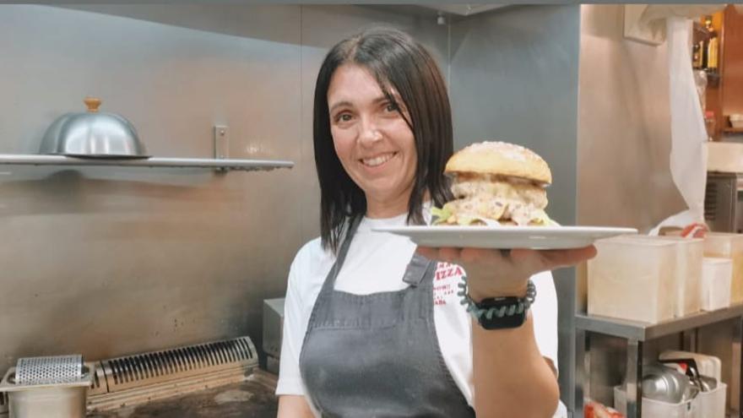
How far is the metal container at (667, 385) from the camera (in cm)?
229.3
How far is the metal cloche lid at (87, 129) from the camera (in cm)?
182.1
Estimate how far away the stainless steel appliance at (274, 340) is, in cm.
225.2
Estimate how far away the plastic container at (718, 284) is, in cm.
229.3
